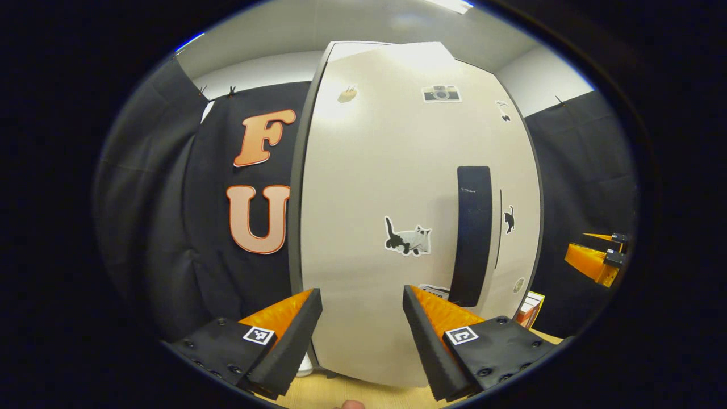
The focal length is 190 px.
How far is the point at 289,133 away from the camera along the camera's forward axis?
23.78 inches

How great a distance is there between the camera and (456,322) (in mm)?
73

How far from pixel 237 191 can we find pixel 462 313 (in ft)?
2.518

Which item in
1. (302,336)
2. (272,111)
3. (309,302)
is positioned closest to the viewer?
(302,336)

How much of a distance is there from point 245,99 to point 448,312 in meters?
0.977

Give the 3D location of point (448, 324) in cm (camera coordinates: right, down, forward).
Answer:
(4.9, 7.5, 7.4)

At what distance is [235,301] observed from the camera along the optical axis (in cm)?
61.4

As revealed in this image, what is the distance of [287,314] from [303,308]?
1.6 centimetres

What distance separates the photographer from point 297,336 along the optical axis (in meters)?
0.072

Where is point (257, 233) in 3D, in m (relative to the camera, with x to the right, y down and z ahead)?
(-0.412, 0.119, 0.618)

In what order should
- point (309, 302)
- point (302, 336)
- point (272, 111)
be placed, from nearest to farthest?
point (302, 336) → point (309, 302) → point (272, 111)

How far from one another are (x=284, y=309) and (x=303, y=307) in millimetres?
14

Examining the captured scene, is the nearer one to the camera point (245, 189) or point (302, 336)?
point (302, 336)

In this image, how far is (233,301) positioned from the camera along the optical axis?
2.011 feet

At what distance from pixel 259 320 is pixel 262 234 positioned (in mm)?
641

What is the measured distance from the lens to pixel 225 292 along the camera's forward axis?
1.983ft

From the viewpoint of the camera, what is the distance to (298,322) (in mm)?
80

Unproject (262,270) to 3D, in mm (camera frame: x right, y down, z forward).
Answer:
(-418, 300, 627)

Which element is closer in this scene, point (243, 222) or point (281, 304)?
point (281, 304)

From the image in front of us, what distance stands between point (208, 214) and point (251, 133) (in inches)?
17.16

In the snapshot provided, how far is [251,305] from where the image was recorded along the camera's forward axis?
2.060 feet

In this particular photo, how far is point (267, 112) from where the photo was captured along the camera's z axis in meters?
0.579
